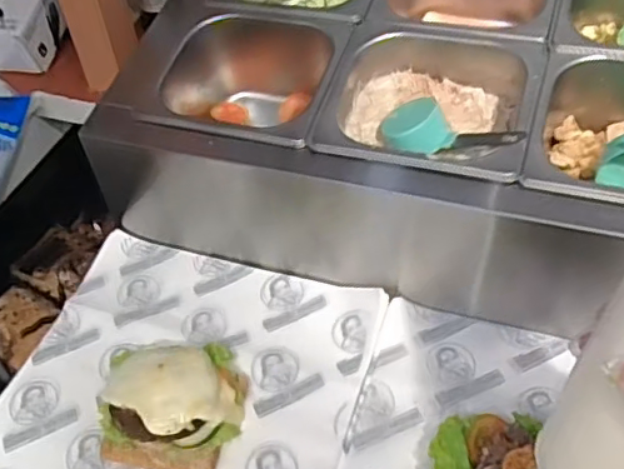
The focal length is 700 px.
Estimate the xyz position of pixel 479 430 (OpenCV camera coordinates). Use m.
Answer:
(0.129, 0.151, 0.541)

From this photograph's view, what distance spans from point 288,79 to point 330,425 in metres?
0.37

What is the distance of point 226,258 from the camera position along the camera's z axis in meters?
0.71

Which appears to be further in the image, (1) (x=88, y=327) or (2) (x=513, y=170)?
(1) (x=88, y=327)

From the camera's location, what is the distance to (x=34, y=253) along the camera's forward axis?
1101 millimetres

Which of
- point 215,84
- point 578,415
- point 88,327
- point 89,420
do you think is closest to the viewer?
point 578,415

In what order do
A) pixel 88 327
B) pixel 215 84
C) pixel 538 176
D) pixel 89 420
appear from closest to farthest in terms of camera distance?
pixel 538 176 < pixel 89 420 < pixel 88 327 < pixel 215 84

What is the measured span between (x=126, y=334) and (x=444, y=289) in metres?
0.30

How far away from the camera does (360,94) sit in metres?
0.67

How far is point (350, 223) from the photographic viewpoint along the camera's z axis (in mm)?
718

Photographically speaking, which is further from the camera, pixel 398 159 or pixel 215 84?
pixel 215 84

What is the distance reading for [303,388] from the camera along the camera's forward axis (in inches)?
23.82

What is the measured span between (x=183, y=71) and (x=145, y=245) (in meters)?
0.18

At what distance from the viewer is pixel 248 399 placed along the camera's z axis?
60.0cm

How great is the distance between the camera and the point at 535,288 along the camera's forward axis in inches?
25.53

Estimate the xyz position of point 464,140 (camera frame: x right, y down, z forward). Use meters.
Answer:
(0.132, -0.081, 0.610)

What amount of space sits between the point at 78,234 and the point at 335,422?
699 millimetres

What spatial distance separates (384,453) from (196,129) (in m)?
0.32

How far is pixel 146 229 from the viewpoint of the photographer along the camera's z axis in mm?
746

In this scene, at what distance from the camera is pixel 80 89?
0.85m

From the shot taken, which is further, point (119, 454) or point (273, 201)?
point (273, 201)

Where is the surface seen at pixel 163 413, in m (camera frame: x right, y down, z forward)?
(-0.116, 0.140, 0.547)

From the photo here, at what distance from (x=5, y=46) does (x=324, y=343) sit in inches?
20.91
